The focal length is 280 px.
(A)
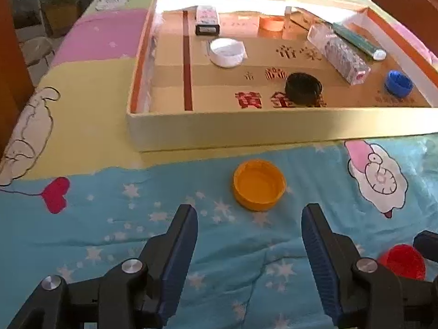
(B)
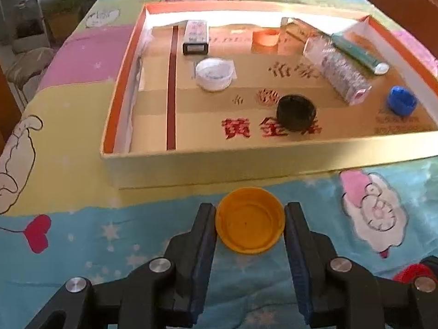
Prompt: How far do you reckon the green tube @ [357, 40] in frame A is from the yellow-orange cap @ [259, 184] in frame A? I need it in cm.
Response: 23.8cm.

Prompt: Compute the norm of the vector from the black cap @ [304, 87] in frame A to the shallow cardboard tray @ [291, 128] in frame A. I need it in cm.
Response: 5.5cm.

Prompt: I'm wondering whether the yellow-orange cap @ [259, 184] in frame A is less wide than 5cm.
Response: Yes.

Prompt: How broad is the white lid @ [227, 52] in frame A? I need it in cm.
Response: 3.4cm.

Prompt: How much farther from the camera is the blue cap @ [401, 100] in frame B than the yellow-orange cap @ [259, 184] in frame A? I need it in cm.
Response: 8.7cm.

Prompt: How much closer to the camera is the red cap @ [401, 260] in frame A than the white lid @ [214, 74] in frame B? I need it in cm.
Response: 8.7cm.

